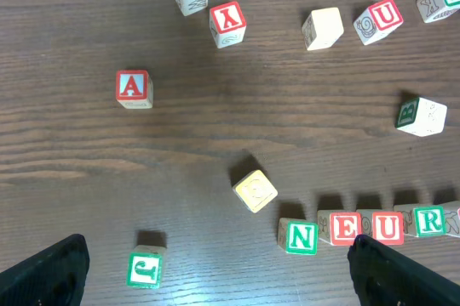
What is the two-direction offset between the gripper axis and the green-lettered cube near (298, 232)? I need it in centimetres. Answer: 7.7cm right, 10.8cm down
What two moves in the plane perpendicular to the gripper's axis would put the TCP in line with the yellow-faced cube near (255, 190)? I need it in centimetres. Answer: 3.6cm right, 7.4cm down
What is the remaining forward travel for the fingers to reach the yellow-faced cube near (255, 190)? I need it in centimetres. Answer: 14.8cm
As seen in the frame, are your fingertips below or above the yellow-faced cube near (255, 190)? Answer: below
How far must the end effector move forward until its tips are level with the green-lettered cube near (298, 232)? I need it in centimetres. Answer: 12.8cm
